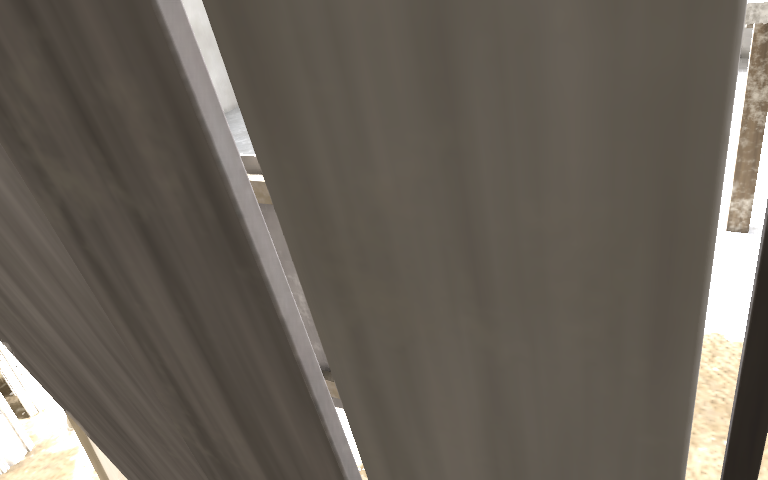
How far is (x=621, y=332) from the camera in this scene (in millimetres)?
167

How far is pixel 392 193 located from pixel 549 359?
0.228ft

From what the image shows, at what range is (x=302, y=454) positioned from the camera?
1.067ft

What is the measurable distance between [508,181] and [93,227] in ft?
0.677

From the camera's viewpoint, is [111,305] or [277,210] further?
[111,305]

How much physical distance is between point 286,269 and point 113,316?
2.368ft

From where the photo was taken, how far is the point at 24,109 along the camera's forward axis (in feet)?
0.813

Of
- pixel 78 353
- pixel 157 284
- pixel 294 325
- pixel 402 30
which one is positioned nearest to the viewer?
pixel 402 30

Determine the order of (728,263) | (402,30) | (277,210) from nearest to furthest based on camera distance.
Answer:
(402,30), (277,210), (728,263)

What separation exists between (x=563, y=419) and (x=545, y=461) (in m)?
0.026

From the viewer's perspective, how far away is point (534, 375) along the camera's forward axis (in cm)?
19.3

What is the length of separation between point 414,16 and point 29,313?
47.6 cm

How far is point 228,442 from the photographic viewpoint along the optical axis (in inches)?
14.22

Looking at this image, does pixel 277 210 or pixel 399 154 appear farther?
pixel 277 210

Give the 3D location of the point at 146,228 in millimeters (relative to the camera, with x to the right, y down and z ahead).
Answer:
(-101, -5, 260)

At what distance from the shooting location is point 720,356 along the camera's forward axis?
1.637 m

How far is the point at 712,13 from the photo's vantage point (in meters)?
0.114

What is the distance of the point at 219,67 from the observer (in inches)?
177.79

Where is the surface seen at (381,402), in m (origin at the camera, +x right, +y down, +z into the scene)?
(-0.001, 0.064, 0.242)

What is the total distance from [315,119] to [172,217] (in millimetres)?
102

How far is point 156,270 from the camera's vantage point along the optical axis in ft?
0.911

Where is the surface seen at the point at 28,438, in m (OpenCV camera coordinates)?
(-0.983, 0.549, 1.696)

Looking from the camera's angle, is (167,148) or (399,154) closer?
(399,154)
